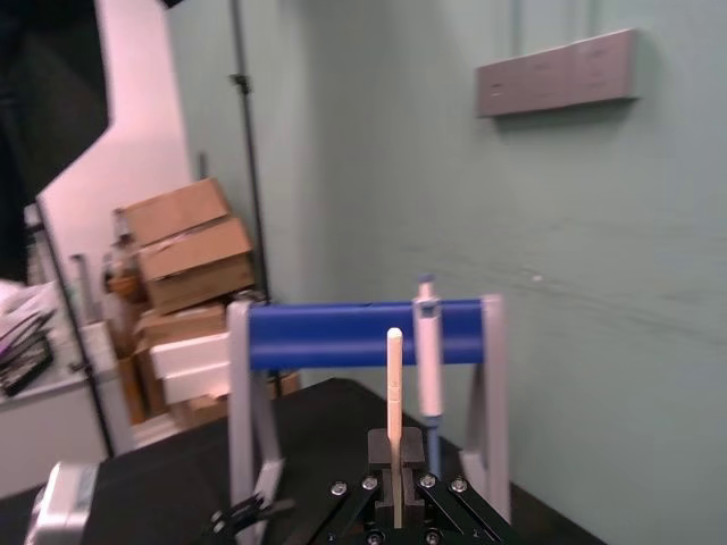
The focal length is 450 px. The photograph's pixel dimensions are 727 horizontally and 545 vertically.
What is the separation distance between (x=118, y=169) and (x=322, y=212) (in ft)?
4.78

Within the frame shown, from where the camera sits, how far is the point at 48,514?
0.25 meters

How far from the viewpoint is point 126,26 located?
217.0cm

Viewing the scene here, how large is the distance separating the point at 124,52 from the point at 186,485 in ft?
7.58

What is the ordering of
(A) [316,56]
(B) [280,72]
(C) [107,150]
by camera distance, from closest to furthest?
(A) [316,56] → (B) [280,72] → (C) [107,150]

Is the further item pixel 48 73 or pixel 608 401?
pixel 48 73

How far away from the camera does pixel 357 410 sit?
0.78m

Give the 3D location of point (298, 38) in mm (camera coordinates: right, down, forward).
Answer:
(-206, -714, 1311)

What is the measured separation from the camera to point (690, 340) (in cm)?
63.8

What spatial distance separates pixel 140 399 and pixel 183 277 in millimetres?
706

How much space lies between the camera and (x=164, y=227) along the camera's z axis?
1.67 meters

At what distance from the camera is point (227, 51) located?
1.74 metres

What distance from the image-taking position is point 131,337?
6.718 feet

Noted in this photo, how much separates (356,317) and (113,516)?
41.4 centimetres

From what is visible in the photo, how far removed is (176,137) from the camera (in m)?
2.38

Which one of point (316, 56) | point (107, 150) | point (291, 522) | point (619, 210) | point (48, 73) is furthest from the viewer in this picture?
point (107, 150)

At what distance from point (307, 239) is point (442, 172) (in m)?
0.67

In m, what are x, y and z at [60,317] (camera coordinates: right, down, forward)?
(-0.845, 0.104, 1.220)

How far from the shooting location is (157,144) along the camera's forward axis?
233.6 centimetres

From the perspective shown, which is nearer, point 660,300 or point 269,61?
point 660,300

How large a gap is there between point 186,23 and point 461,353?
222.1cm

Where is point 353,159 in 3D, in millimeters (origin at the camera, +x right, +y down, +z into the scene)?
(-38, -325, 1208)

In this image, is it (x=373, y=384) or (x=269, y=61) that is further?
(x=269, y=61)
